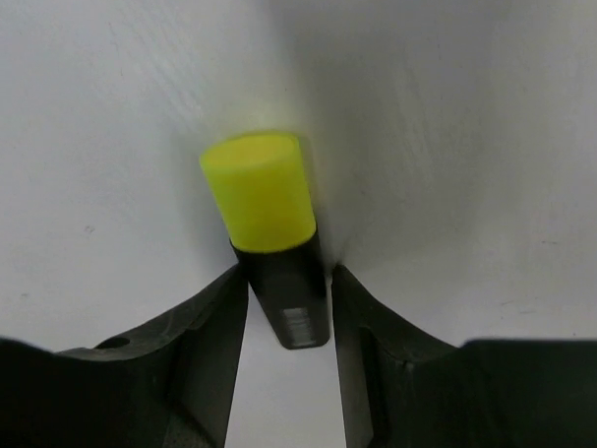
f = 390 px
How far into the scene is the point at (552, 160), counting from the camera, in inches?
Approx. 4.3 in.

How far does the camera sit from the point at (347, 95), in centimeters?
Approx. 9.6 cm.

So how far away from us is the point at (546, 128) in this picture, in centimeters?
Approx. 10.1 cm.

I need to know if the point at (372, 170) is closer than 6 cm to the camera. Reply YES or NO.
NO.

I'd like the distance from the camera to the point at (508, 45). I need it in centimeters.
Approx. 8.6 cm.

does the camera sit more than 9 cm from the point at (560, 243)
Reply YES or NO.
YES.

